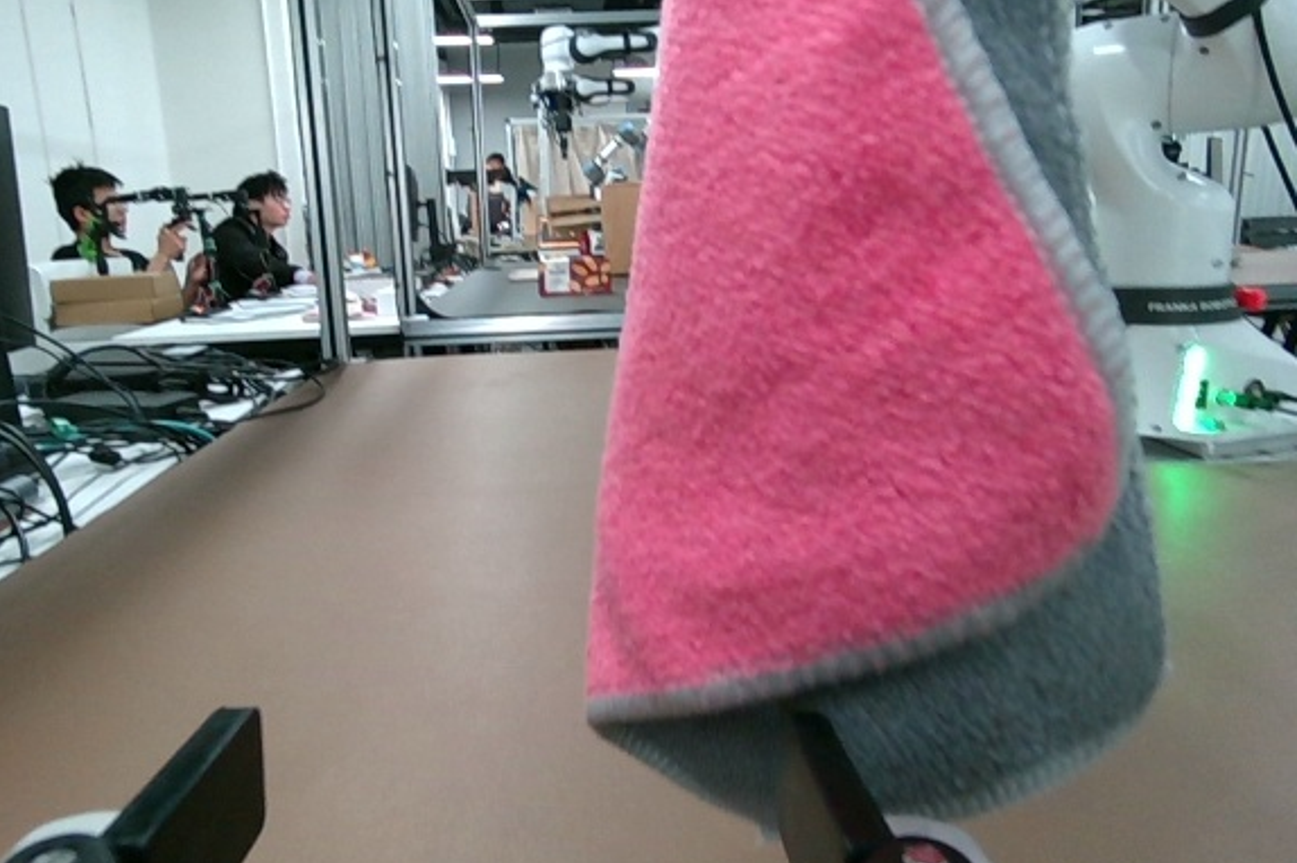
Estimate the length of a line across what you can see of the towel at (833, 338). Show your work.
True span ≈ 8.0 cm
Opposite edges: (622, 338), (1124, 338)
Span in pixels = 1124 - 622 = 502 px
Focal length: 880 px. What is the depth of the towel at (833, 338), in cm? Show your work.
Distance = focal length · true span / span in pixels = 880 · 8.0 / 502 = 14.0 cm
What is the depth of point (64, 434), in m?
0.895
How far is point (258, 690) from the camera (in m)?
0.455
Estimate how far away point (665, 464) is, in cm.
15.5
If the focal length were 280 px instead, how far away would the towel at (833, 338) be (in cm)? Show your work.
Distance = focal length · true span / span in pixels = 280 · 8.0 / 502 = 4.5 cm
